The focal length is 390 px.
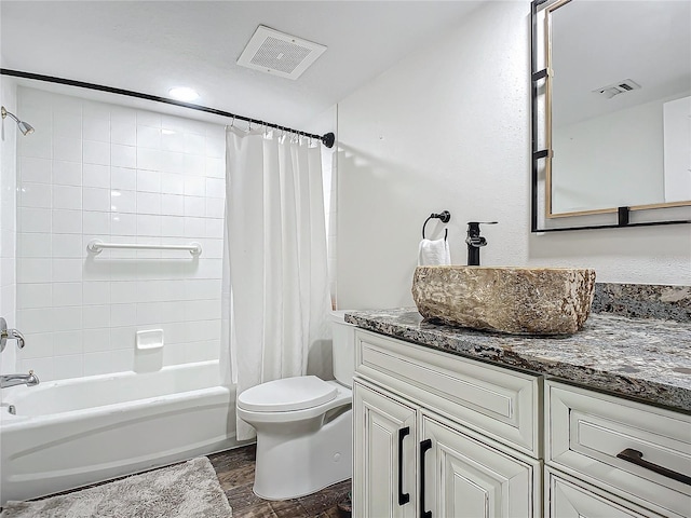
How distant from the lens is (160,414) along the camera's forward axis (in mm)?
2027

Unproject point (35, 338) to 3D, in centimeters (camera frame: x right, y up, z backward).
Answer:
(-190, -49, -238)

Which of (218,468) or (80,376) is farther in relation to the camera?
(80,376)

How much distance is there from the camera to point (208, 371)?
111 inches

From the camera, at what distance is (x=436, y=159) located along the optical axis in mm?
1819

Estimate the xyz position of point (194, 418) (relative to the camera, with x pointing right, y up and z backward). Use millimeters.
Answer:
(-828, -875, -2139)

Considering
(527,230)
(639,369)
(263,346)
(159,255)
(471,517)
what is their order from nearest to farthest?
(639,369) → (471,517) → (527,230) → (263,346) → (159,255)

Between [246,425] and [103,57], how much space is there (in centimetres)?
212

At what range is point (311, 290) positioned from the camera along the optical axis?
253cm

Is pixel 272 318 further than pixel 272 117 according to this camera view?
No

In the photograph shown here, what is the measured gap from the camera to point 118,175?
264 centimetres

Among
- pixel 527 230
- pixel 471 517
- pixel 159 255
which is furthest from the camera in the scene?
pixel 159 255

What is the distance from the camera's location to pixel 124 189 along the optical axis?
8.74 ft

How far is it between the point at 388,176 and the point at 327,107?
33.8 inches

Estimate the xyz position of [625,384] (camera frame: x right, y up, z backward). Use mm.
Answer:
(413, -185, -573)

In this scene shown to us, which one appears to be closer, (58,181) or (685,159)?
(685,159)

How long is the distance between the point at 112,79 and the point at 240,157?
2.76 feet

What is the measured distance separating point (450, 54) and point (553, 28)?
0.49 m

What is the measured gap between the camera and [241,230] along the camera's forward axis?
7.43 ft

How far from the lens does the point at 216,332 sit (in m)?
3.00

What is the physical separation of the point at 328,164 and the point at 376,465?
2087 millimetres

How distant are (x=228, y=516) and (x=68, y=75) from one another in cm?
245

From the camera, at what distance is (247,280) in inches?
89.7
